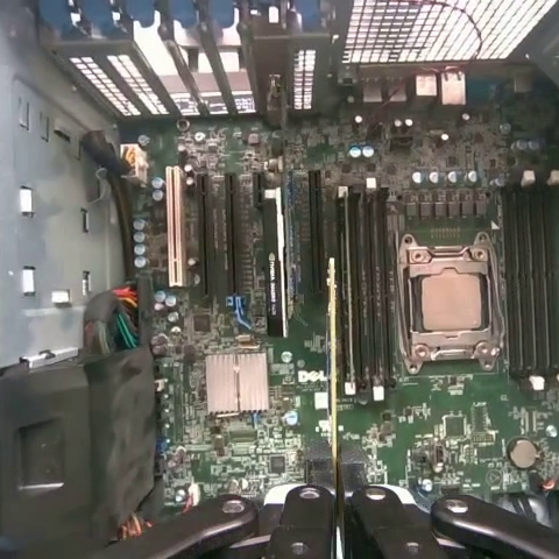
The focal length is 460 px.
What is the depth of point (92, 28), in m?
0.232
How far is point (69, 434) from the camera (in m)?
0.215
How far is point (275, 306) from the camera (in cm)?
27.2
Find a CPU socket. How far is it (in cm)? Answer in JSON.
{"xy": [450, 299], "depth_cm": 33.6}
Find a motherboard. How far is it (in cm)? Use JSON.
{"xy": [426, 206], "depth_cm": 33.8}
